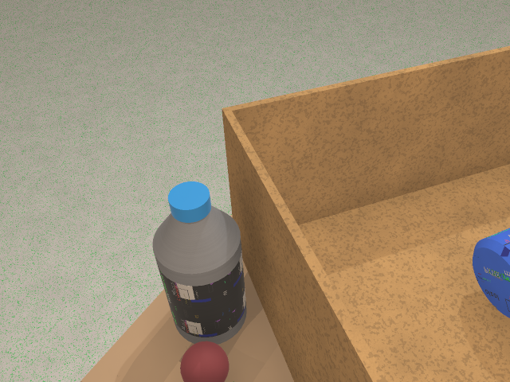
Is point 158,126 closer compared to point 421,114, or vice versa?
point 421,114

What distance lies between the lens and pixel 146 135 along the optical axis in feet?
6.144

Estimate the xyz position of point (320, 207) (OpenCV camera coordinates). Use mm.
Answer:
(73, 18, 494)

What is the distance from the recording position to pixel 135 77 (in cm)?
224.0

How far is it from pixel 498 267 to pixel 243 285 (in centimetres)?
21.5

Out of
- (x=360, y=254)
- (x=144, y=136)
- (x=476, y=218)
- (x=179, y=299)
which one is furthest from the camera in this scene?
(x=144, y=136)

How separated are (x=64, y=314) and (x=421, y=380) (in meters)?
1.130

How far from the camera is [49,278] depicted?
4.430ft

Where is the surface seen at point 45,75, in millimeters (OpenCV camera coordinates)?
(-1072, -594, 2289)

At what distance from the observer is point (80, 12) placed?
2897mm

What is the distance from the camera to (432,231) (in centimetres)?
48.7

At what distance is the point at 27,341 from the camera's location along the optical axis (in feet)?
3.932

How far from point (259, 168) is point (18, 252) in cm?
136.2

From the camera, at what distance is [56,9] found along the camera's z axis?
9.651 feet

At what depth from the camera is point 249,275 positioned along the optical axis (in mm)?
457

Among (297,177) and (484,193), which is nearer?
(297,177)

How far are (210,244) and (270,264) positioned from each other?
5.2cm

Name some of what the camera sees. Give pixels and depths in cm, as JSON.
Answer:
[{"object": "bottle", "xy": [201, 266], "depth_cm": 32.8}]
